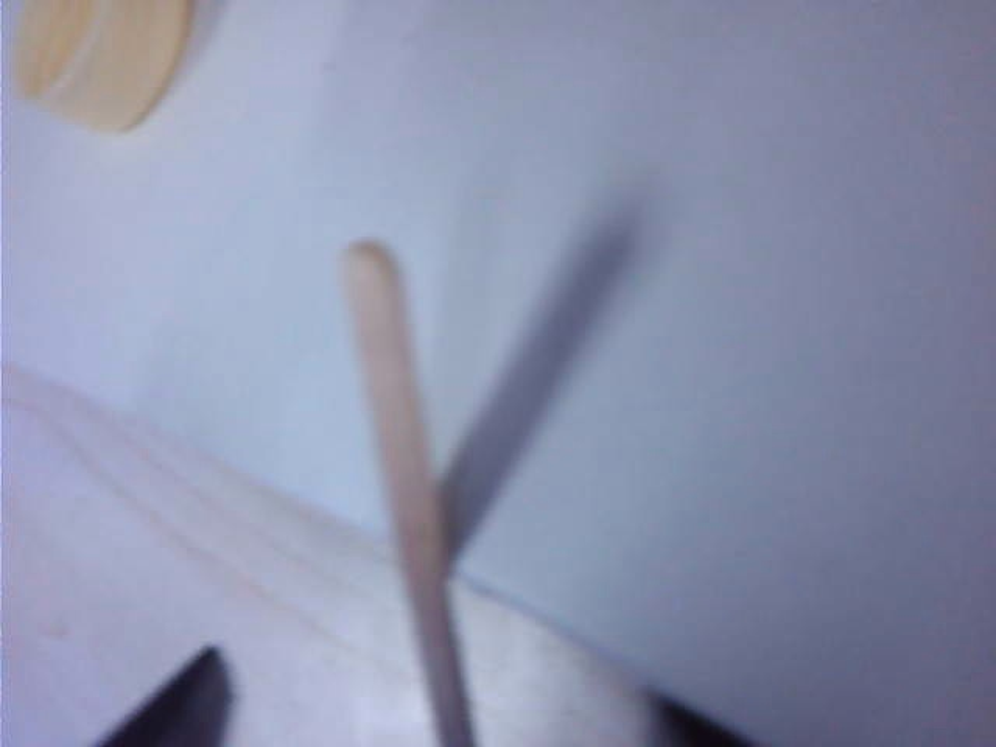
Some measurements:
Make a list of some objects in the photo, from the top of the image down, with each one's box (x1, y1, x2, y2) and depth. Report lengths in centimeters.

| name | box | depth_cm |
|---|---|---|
| yellow wooden ring | [14, 0, 191, 131] | 11.5 |
| wooden stick | [345, 241, 473, 747] | 5.3 |
| pale wooden board | [3, 367, 654, 747] | 21.3 |

